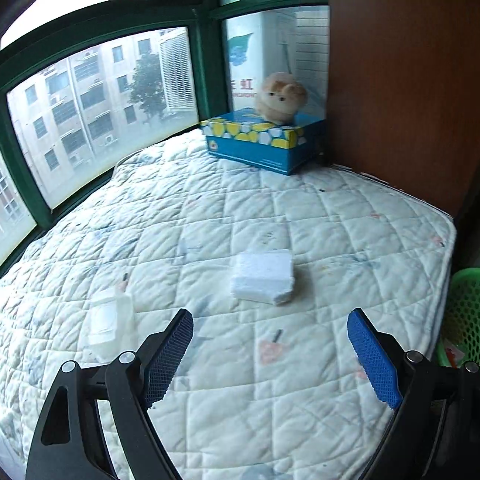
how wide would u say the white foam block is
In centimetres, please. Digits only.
6.4

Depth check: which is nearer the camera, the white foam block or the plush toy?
white foam block

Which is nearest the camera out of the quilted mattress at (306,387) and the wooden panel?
quilted mattress

